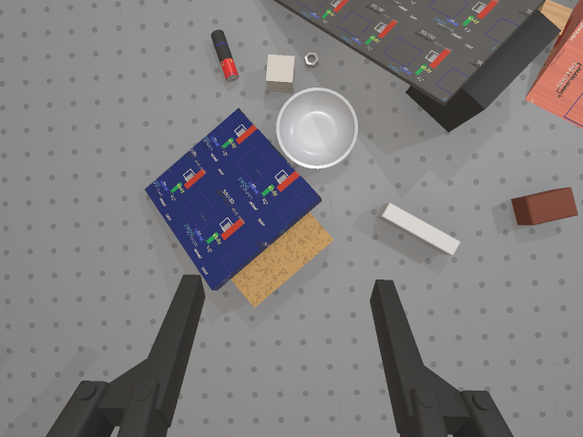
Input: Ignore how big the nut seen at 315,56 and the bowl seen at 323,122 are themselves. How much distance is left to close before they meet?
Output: 3.2 cm
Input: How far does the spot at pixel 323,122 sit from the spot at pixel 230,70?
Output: 10.9 cm
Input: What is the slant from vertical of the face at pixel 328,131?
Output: 90°
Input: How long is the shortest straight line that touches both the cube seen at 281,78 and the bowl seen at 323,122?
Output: 0.9 cm
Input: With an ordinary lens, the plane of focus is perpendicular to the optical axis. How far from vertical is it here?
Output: 88°
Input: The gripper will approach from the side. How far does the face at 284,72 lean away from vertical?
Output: 90°
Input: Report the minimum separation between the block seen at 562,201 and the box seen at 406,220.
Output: 7.0 cm
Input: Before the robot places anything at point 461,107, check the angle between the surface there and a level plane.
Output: 90°
